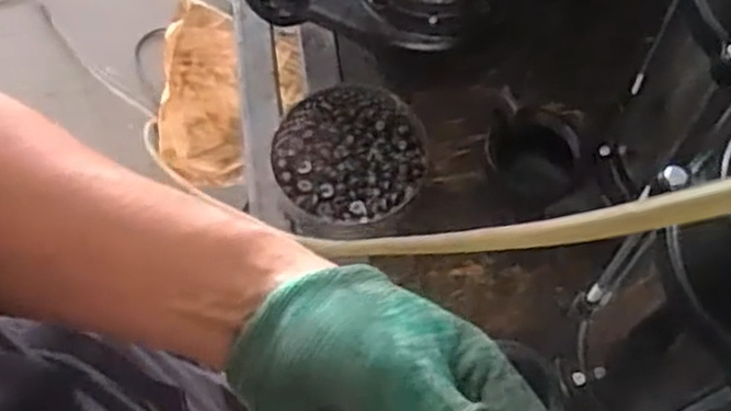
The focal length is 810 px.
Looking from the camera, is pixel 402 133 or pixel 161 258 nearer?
pixel 161 258

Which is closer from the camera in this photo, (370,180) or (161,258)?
(161,258)

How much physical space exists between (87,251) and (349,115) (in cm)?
40.0

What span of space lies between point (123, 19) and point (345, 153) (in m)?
1.29

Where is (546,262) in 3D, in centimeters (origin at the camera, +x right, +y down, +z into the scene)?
(15.0, 4.7, 68.0)

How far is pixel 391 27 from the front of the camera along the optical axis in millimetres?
699

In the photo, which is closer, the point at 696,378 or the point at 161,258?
the point at 161,258

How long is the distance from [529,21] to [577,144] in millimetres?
325

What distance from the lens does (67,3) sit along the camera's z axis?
1.85m

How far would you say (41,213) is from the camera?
350 mm

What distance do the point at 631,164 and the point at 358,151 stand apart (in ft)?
0.76

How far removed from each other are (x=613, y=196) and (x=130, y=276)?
15.49 inches

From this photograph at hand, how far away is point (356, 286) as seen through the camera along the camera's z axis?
339 mm

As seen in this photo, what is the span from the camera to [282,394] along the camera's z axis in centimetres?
33.7

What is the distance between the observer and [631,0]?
88.1cm

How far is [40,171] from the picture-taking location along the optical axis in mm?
359

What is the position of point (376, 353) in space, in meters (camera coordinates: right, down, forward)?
(0.004, 0.056, 0.315)

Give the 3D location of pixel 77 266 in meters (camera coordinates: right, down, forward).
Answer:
(-0.126, 0.026, 0.353)

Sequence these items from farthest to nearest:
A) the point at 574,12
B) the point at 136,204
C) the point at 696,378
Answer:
the point at 574,12, the point at 696,378, the point at 136,204

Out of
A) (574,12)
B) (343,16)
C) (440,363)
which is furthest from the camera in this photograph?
(574,12)

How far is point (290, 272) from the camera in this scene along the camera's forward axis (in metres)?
0.35

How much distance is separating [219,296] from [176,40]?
1.08 metres

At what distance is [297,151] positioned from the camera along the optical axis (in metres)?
0.71
